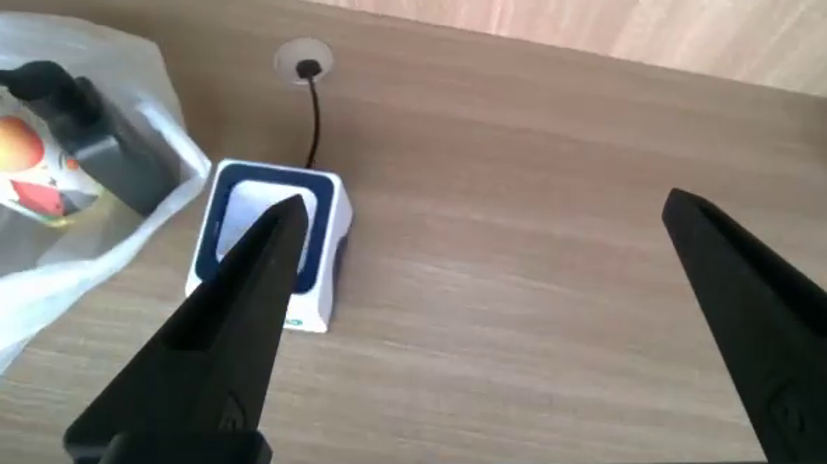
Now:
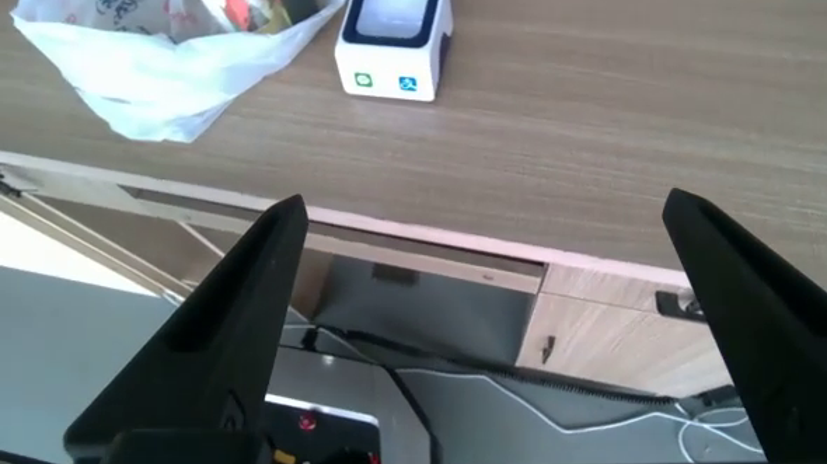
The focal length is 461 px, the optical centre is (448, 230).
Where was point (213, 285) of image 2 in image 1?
on the gripper
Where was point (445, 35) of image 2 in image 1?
[340, 242]
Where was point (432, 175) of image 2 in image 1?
[322, 450]
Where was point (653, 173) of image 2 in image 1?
[590, 435]
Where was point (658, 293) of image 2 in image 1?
out of view
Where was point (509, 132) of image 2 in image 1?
[422, 377]
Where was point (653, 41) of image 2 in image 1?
[593, 236]
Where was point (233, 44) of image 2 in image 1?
[20, 290]
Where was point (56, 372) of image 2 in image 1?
out of view
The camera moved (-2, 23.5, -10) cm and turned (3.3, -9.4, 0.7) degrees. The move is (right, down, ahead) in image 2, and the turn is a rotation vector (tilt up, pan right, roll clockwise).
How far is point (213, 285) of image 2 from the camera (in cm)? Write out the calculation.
Match in image 1: it moves with the camera, so can't triangulate
Estimated depth: about 8.8 cm
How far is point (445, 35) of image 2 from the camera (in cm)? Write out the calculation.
Match in image 1: (340, 242)
Lens distortion: small
Corrected for the turn = (340, 242) rotated by (-3.3, 9.4, -0.7) degrees = (418, 269)
Parallax in y = 269 - 35 = 234 px
Pixels from centre = 269 - 230 = 39 px
Depth = (focal length * move down - pixels from centre * move ahead) / parallax = (461 * 23.5 - 39 * (-10)) / 234 = (10833.5 - (-390)) / 234 = 11223.5 / 234 = 48.0 cm
